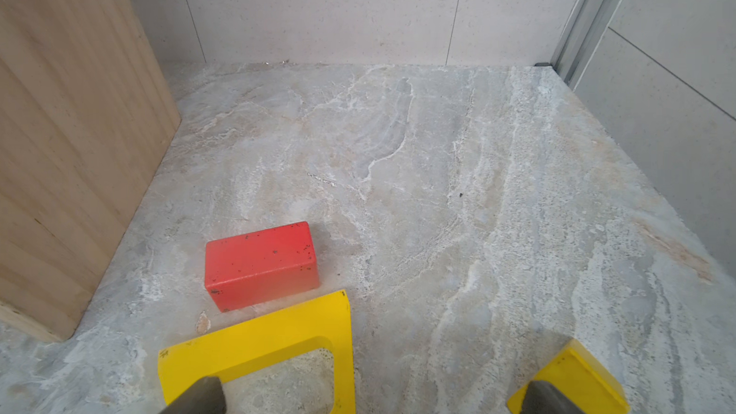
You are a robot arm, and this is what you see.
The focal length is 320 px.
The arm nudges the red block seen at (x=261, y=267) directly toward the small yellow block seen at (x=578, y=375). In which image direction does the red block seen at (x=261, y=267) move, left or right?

right

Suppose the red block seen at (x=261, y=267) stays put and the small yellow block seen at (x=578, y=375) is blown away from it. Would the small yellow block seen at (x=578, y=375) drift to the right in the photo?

yes

